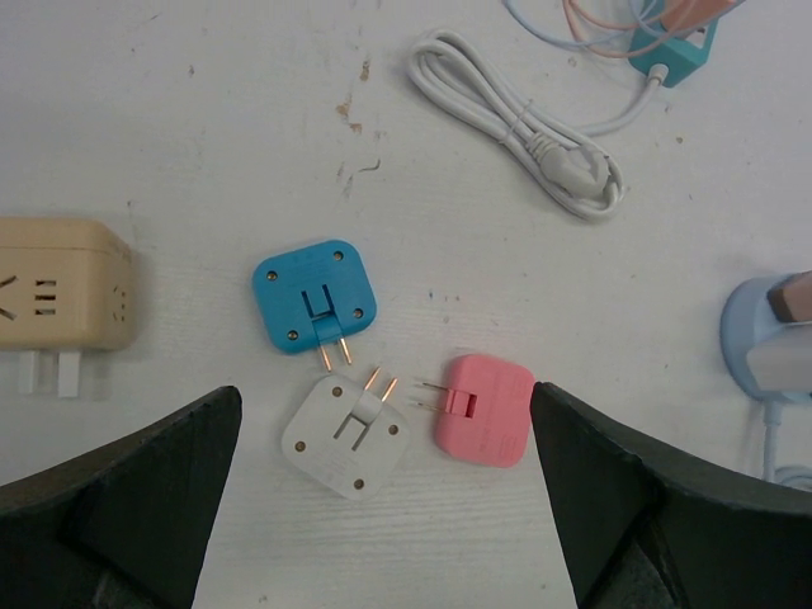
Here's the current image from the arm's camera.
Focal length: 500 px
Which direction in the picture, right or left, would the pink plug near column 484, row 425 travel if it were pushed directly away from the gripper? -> right
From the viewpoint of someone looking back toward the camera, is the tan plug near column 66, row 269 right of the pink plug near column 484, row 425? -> yes
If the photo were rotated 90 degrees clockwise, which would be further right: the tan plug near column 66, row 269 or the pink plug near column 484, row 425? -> the tan plug
